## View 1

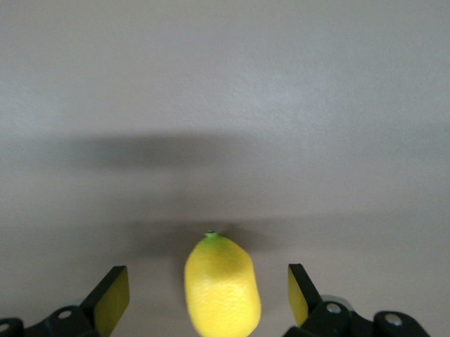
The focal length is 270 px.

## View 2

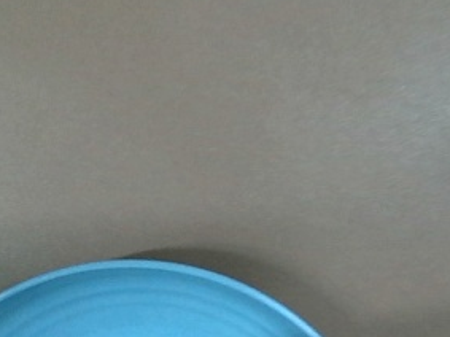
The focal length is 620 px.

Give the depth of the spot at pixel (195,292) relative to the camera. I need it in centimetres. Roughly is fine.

23

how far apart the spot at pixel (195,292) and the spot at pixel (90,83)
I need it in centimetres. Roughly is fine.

9

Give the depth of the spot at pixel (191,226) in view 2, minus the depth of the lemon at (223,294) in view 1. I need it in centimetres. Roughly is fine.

5

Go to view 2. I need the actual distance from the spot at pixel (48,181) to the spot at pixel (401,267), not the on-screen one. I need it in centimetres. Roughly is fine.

15

